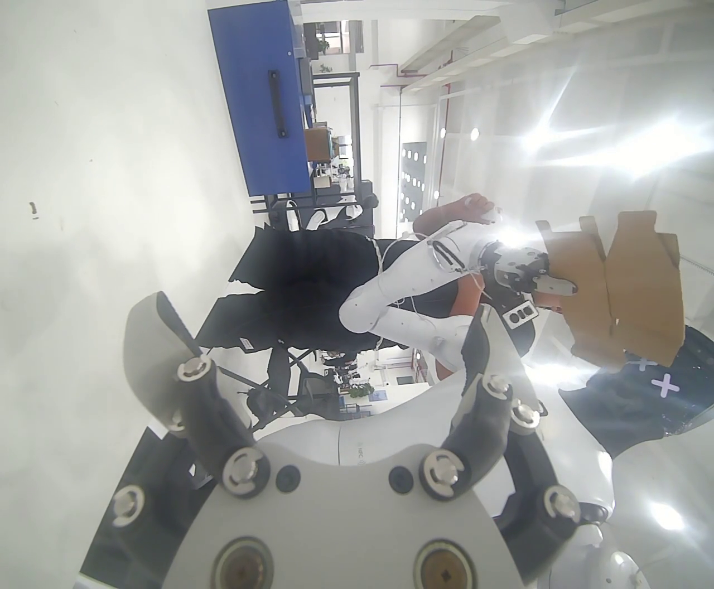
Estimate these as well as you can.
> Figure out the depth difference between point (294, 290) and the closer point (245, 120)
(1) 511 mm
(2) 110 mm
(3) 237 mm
3
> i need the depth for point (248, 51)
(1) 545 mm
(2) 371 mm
1
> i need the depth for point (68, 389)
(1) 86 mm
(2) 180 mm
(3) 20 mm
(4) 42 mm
2
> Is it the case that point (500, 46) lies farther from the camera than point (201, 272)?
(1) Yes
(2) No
1
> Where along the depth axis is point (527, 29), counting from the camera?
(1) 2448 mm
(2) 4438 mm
2
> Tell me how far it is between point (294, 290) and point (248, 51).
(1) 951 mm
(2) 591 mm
2
